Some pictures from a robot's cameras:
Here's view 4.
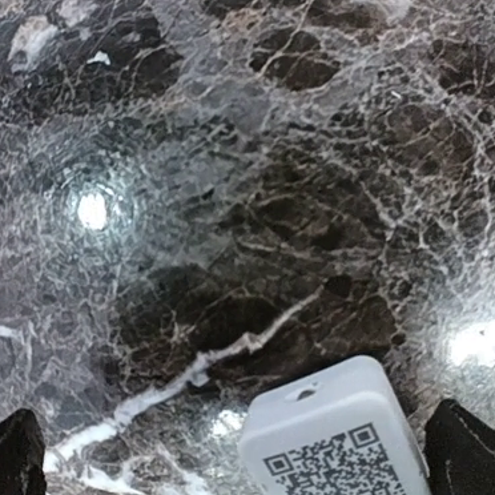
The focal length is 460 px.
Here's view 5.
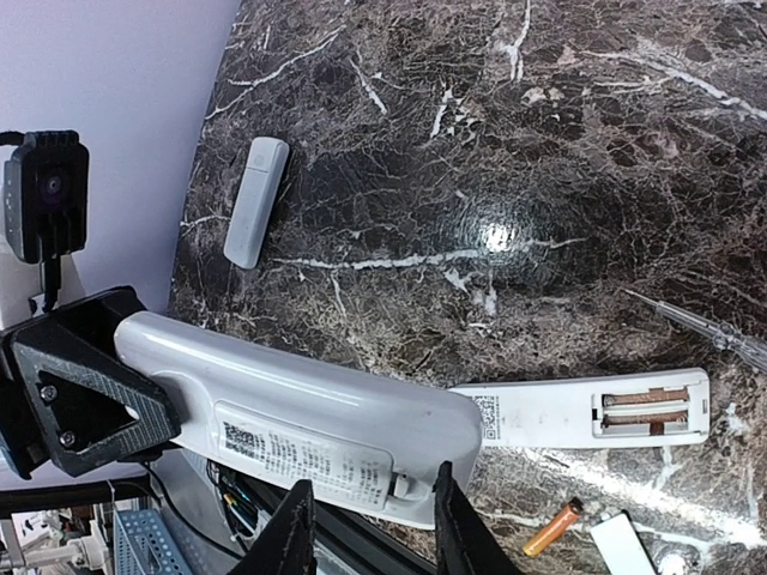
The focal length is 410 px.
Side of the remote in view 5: left.
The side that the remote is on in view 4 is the right.
